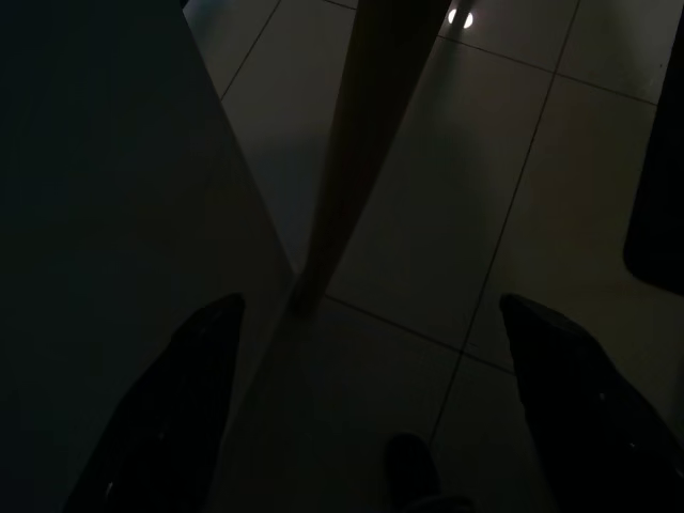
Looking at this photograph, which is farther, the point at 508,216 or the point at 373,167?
the point at 508,216

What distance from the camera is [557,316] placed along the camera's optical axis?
0.093 metres

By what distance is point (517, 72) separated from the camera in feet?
2.757

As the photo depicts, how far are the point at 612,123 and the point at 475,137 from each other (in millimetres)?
274

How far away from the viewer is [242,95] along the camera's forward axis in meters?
0.823

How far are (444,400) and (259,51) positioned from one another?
737mm

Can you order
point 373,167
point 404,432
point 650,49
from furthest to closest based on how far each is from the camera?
1. point 650,49
2. point 404,432
3. point 373,167

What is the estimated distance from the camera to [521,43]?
857 millimetres

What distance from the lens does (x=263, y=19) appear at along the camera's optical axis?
87.2cm

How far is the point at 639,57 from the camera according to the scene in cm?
84.7

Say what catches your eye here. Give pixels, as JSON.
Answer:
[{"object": "desk leg", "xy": [357, 160]}]

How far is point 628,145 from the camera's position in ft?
2.632

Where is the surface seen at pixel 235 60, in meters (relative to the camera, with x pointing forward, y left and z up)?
(0.844, 0.210, 0.394)

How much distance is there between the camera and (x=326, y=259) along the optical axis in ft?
1.708

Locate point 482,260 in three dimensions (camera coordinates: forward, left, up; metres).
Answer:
(0.731, -0.242, -0.003)

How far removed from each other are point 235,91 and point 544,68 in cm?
61.3

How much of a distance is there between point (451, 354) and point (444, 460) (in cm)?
15.7

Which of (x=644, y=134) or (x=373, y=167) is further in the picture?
(x=644, y=134)
